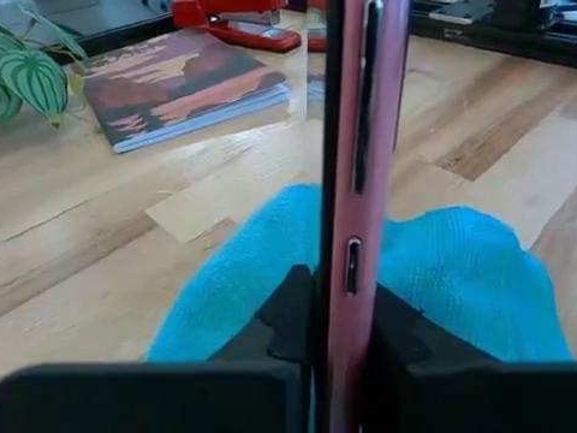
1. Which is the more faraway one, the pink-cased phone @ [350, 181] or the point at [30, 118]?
point at [30, 118]
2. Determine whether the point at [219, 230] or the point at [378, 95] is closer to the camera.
point at [378, 95]
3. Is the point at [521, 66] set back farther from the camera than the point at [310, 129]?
Yes.
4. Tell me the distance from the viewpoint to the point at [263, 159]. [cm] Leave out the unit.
27.0
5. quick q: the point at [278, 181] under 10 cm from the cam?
No.
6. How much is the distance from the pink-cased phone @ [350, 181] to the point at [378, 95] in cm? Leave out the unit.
1.4
